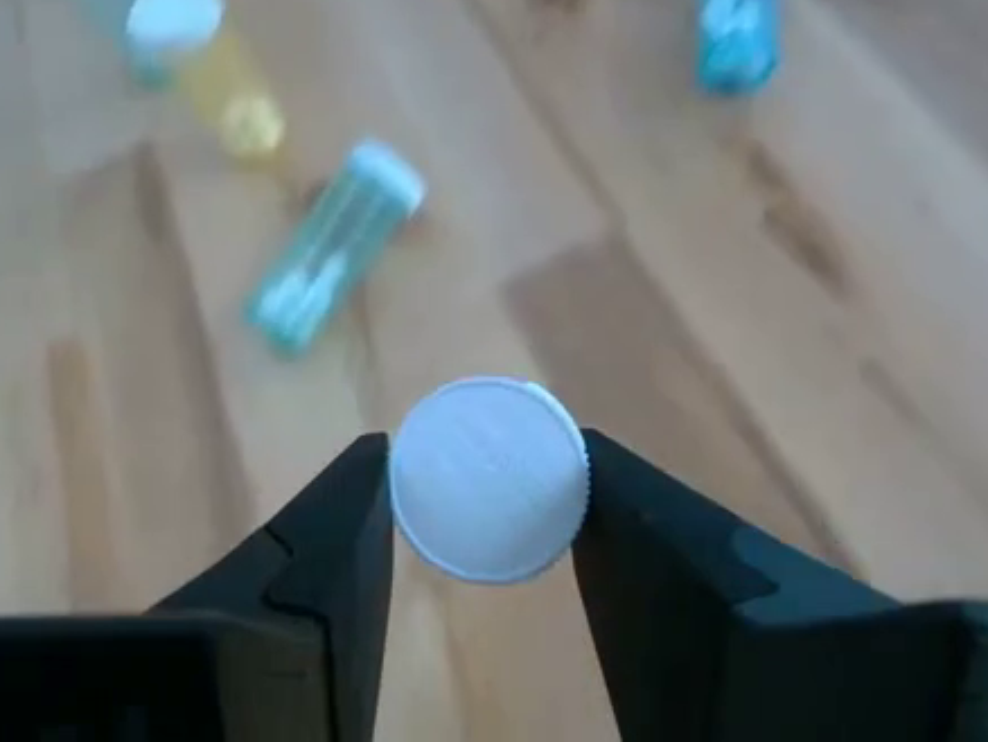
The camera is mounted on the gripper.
[request] nearer the camera? the white-capped bottle seen at [488, 477] or the teal bottle seen at [330, 246]
[reply] The white-capped bottle.
[request] What's the actual width across the white-capped bottle seen at [488, 477]? Answer in centimeters.
[reply] 2.5 cm.
[request] What is the Euclidean distance between the white-capped bottle seen at [488, 477] and the teal bottle seen at [330, 246]? Answer in centimeters.
[reply] 14.2 cm.
